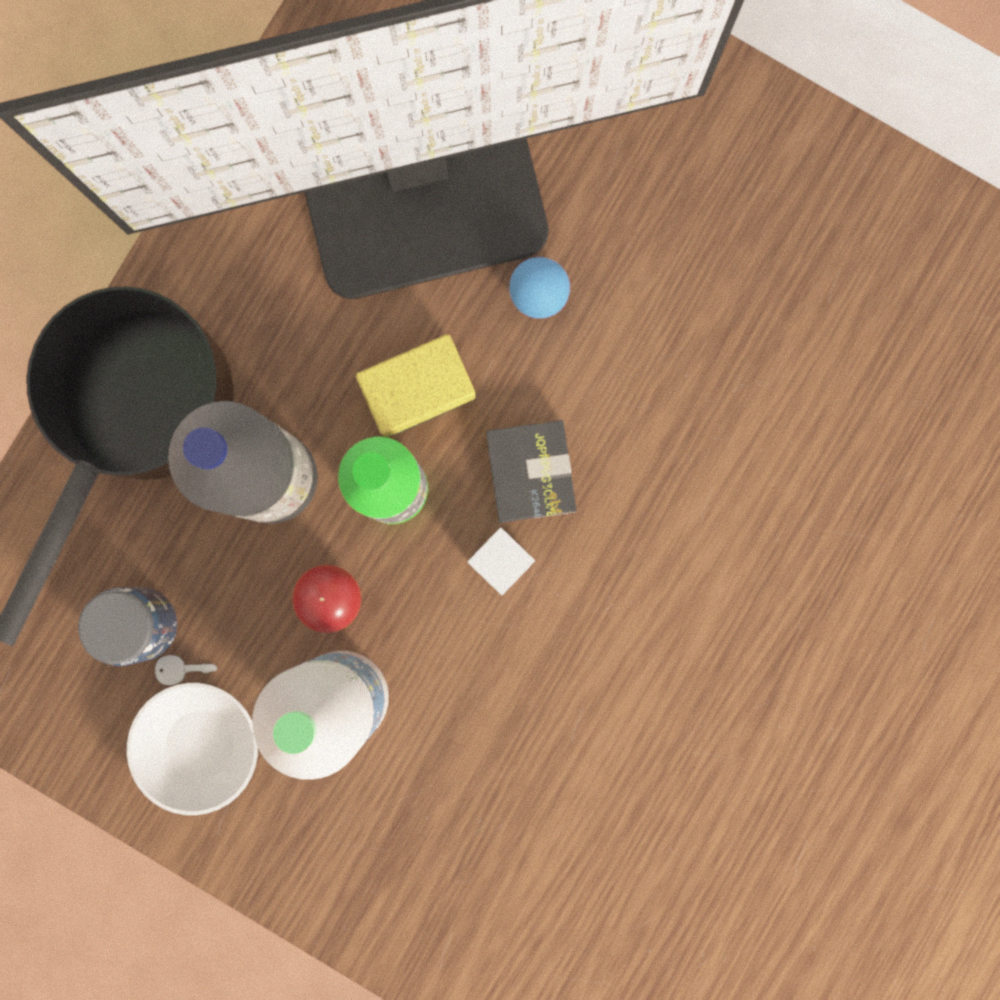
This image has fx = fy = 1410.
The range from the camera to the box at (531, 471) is 1.32 meters.
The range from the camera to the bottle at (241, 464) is 1.08 meters.
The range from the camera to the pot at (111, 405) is 1.35 meters.
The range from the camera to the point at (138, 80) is 0.93 meters.
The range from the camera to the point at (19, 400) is 2.28 meters.
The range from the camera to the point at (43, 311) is 2.29 meters.
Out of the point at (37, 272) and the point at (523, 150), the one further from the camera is the point at (37, 272).
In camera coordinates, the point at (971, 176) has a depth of 1.37 meters.
